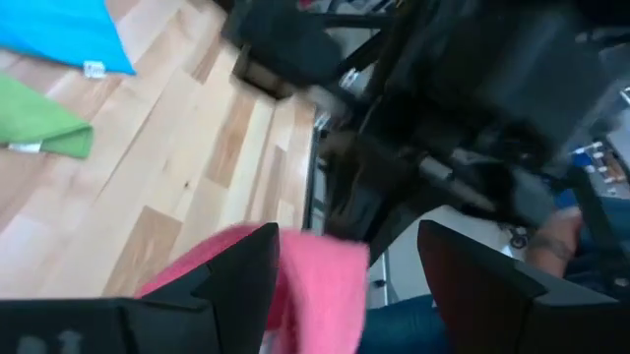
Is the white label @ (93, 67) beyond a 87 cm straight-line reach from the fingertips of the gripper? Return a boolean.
false
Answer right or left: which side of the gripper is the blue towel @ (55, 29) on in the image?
left
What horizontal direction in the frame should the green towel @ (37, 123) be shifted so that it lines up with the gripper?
right
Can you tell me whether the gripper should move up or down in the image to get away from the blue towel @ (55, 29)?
down
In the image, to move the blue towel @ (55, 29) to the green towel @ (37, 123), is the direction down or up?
down
